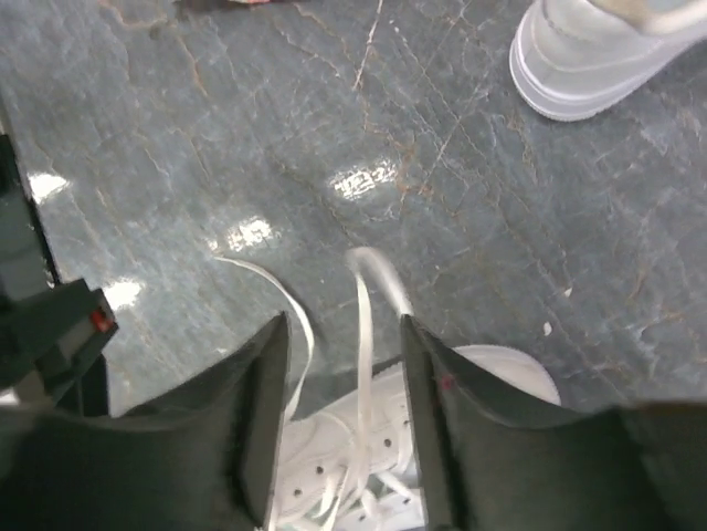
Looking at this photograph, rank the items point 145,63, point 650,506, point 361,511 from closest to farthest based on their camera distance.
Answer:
1. point 650,506
2. point 361,511
3. point 145,63

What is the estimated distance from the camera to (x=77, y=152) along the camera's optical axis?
0.363 meters

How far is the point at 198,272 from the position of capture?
0.338 metres

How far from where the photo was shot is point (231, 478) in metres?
0.078

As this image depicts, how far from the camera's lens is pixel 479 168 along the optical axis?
29.0cm

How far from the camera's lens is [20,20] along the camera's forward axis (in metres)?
0.375

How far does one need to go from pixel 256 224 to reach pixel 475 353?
18.1 centimetres

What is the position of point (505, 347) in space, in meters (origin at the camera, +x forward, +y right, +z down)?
(0.275, 0.098, 0.052)

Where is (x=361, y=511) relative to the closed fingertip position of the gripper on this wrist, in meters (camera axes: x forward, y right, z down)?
(0.076, 0.007, 0.108)

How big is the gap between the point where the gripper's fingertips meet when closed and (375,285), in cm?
15.9

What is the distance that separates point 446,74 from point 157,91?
0.746ft

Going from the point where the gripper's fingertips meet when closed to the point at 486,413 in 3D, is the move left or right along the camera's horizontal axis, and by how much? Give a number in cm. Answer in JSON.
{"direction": "right", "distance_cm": 2.4}

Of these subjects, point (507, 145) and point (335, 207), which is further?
point (335, 207)

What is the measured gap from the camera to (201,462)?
2.49 inches

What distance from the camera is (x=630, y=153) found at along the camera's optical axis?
27.0 cm

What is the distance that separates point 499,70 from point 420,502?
0.272 m

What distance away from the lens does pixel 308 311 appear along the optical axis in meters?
0.318

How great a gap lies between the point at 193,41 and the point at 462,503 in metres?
0.370

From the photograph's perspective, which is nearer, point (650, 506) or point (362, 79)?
point (650, 506)

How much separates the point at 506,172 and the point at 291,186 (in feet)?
0.497

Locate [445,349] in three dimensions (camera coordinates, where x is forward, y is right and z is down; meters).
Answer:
(0.108, 0.024, 0.021)

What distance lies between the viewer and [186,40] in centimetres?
33.9

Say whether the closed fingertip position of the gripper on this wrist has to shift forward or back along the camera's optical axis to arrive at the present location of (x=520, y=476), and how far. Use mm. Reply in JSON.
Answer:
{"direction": "back", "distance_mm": 96}

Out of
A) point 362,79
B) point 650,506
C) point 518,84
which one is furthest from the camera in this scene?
point 362,79

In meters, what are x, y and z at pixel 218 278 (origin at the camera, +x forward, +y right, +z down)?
(0.334, -0.103, 0.009)

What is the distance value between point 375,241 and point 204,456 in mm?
250

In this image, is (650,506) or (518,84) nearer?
(650,506)
